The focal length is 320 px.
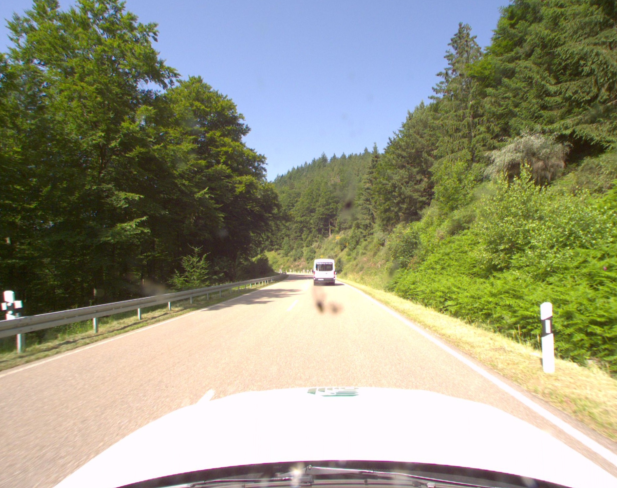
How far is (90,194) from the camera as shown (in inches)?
1055

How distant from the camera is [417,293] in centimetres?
1600

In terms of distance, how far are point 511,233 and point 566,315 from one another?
203 inches

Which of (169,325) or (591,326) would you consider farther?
(169,325)

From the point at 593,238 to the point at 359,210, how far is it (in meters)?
61.9

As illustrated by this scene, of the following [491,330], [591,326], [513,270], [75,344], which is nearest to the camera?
[591,326]

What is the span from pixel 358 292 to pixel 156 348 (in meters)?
15.3

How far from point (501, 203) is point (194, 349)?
1060 centimetres

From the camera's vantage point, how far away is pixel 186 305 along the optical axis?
1404 centimetres

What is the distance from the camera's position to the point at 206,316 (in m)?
11.2

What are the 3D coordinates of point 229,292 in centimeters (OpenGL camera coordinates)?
(-562, -347, -2306)

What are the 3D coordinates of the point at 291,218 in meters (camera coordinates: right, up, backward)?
(-2.28, 3.63, -48.05)

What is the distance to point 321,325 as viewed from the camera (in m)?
8.46

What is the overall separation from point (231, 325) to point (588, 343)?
841 centimetres

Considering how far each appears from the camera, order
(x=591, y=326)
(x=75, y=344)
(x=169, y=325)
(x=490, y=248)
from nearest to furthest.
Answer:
(x=591, y=326), (x=75, y=344), (x=169, y=325), (x=490, y=248)

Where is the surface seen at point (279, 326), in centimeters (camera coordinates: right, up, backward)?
(-76, -220, -848)

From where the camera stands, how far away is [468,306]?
9649 millimetres

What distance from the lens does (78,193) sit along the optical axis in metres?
27.6

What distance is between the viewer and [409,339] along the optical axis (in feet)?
21.5

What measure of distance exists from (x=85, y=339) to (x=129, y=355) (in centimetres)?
244

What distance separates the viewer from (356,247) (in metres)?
68.0

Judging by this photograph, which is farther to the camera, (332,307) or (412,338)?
(332,307)
